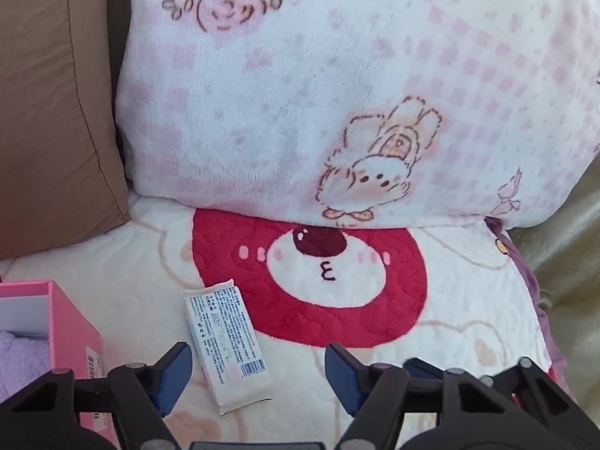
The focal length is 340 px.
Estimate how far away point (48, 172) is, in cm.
18.1
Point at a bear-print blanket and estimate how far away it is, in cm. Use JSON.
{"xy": [458, 308], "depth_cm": 30.1}
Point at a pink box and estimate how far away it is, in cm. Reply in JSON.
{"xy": [74, 326], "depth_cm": 15.4}
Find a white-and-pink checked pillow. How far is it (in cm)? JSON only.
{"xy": [344, 102], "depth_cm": 20.3}
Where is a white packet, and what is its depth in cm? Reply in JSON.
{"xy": [227, 345], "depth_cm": 22.7}
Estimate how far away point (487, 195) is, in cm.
31.2
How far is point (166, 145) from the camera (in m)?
0.217
